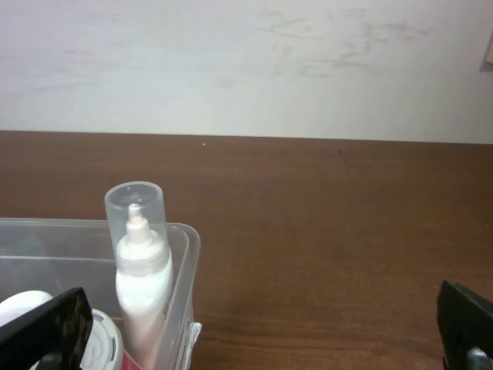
Q1. how far till the fingertips are even with the white bottle
Give it in mm. Answer in JSON.
A1. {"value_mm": 75}

Q2. Are the gripper and the white bottle aligned to within 48 mm? Answer in JSON.
A2. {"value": false}

Q3. How far must I translate sideways so my jaws align with the container seen at (10, 256)? Give it in mm. Answer in JSON. Positive means left.
A3. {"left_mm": 184}

